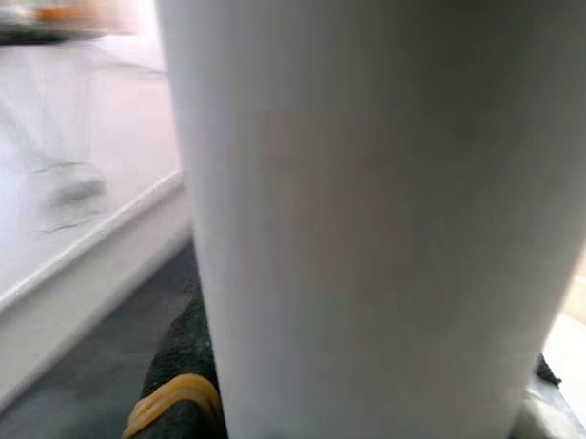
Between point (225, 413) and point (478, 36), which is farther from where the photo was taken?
point (225, 413)

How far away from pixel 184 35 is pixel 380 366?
56 millimetres

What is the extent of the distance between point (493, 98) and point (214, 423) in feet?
0.22

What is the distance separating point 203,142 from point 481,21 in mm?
37

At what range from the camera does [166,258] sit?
37.1 centimetres

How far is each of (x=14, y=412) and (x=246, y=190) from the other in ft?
0.86

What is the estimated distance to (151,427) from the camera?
61mm

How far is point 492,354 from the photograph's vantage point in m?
0.06

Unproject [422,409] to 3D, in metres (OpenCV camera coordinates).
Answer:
(0.022, 0.032, 0.065)

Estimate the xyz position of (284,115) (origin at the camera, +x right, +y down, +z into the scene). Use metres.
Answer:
(-0.001, -0.013, 0.047)

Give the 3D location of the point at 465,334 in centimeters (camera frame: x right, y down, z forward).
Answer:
(2.6, 1.7, 5.7)

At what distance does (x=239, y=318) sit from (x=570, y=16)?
0.06m

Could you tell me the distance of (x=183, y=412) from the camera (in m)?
0.06

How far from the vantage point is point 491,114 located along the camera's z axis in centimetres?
4.4

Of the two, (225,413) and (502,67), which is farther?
(225,413)

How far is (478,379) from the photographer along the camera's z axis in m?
0.06

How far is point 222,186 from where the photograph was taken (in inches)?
2.20

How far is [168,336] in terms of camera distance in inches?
2.83

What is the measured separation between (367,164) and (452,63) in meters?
0.01

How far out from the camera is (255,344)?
0.06 meters
